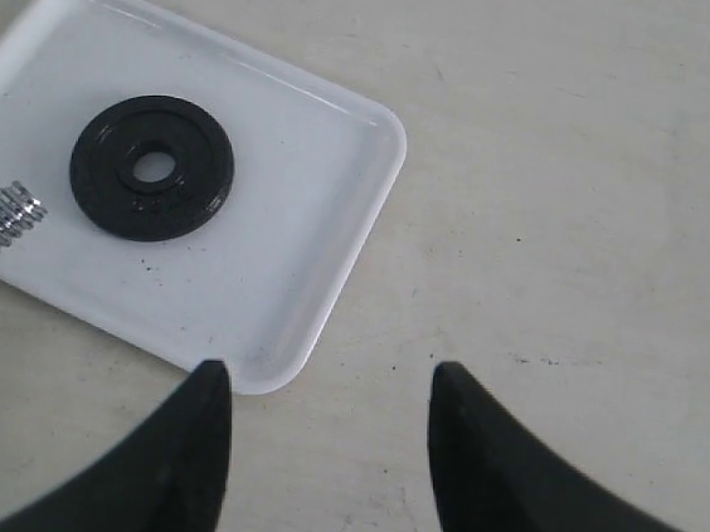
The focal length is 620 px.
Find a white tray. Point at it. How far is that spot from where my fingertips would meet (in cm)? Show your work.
Where the fingertips would meet: at (340, 403), depth ≈ 12.0 cm
White tray: at (242, 292), depth ≈ 34.6 cm
Ahead = object depth − fingertip depth = 34.6 − 12.0 = 22.6 cm
Right of the fingertips ≈ -5.6 cm
Down from the fingertips ≈ -0.2 cm
Total distance = √(ahead² + right² + down²) = √(22.6² + (-5.6)² + (-0.2)²) = 23.3 cm
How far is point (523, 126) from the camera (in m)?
0.399
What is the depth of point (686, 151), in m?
0.400
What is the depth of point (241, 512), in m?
0.304
